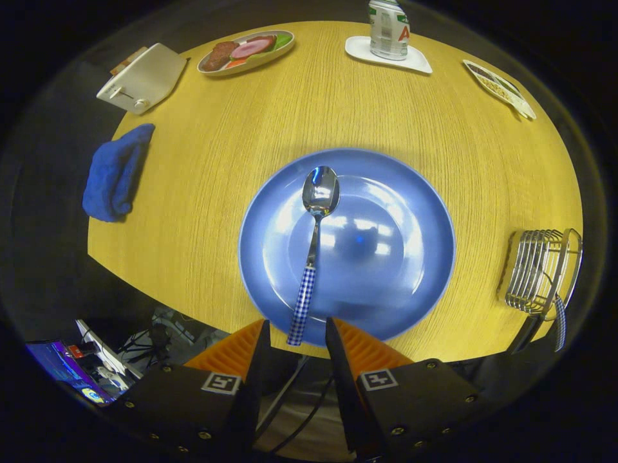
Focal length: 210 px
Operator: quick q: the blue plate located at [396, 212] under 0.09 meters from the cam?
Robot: no
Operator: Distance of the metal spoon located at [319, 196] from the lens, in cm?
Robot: 19.5 centimeters, roughly.
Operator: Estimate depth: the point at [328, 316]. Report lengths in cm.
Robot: Maybe 19.5 centimeters.
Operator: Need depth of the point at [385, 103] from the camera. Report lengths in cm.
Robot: Around 21.0 centimeters.
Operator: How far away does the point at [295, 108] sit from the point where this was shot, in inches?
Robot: I'd estimate 9.1 inches.
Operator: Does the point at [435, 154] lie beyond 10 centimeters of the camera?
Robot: yes
